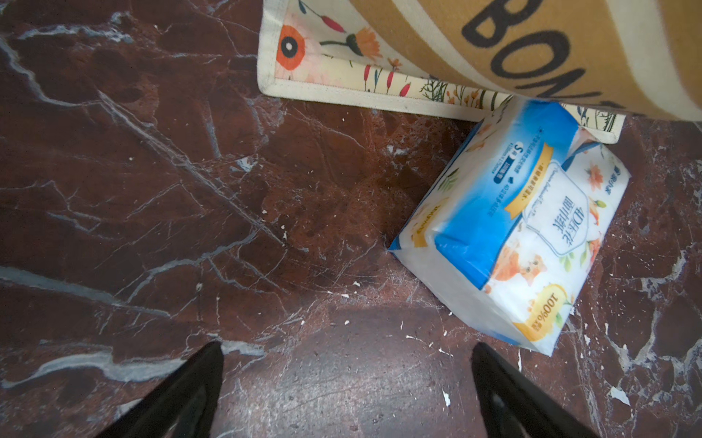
### Give me the depth of the point at 267,338. Tell me briefly.
Estimated at 0.16 m.

### Find the depth of the point at 396,318. Tell me briefly.
The camera is 0.18 m from the point at 396,318.

### Does the point at 308,343 sit beyond the 0.4 m mark from the camera?
No

### Camera-wise, the point at 498,350 or the point at 625,148, which is closer? Tell me briefly.
The point at 498,350, I think.

### depth from camera for the point at 582,197
Tell me briefly.
Estimated at 0.15 m.

### Range to the point at 370,148? Tell me briefly.
Maybe 0.19 m.

### How far off is the point at 267,338 from the point at 625,148? Tell me briefly.
Just about 0.40 m.

